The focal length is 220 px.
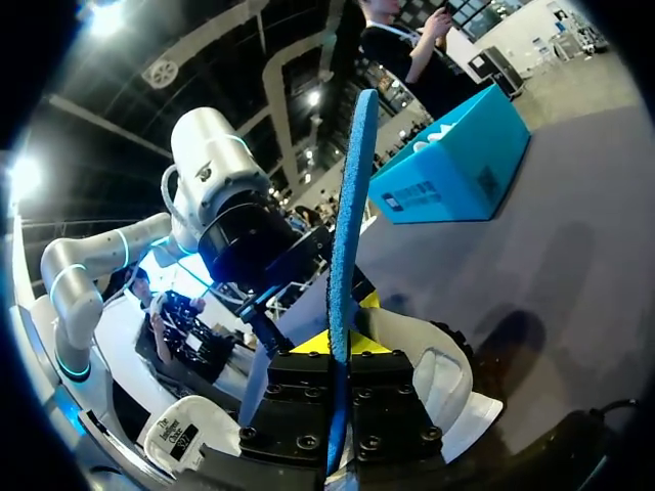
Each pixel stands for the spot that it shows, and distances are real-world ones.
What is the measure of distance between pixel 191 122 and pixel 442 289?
1.341 feet

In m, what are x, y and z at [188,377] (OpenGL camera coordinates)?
(-1.849, -1.529, -1.769)

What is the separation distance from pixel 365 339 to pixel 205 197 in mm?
197

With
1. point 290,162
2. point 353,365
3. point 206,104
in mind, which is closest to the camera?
point 353,365

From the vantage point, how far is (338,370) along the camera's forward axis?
0.085 meters

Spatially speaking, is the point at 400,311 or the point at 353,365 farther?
the point at 400,311

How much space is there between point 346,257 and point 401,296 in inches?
10.47

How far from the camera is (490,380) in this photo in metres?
0.118

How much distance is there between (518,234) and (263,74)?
6.059m

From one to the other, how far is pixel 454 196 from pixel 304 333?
1.460 feet

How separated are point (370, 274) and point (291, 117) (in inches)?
283.53

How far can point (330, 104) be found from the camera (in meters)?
6.328

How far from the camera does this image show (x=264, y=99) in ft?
15.152

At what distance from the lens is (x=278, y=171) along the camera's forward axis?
22.878 ft

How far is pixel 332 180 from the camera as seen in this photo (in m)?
7.002

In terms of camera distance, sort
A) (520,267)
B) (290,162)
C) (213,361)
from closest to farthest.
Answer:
(520,267), (213,361), (290,162)

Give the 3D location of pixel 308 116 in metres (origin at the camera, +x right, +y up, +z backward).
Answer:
(-1.156, 4.690, -6.345)

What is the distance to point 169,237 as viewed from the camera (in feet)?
1.519

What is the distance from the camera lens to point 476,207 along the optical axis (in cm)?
27.1

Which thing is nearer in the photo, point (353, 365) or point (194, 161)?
point (353, 365)

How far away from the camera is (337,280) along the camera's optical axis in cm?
8.1

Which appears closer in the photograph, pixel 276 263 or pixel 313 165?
pixel 276 263

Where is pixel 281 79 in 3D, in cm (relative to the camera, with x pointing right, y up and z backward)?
(-162.6, 467.1, -428.9)
